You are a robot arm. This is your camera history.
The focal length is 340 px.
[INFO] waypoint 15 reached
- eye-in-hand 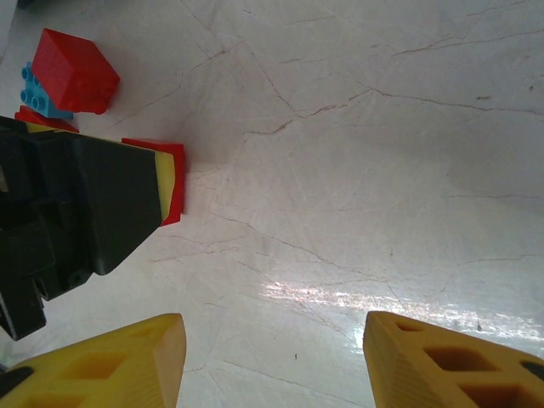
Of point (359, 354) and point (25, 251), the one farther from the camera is point (359, 354).
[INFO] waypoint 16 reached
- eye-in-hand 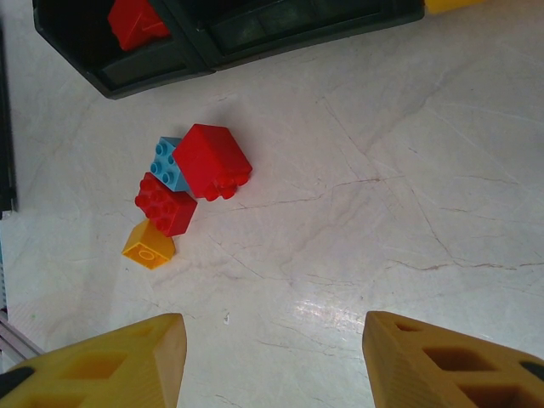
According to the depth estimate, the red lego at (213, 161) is 0.210 m from the camera.
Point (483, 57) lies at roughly 0.149 m from the camera.
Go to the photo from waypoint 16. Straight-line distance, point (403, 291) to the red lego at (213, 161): 0.134 m.
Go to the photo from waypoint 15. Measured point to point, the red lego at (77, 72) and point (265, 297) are 0.173 m apart.
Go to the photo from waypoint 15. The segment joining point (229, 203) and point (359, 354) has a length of 0.105 m.
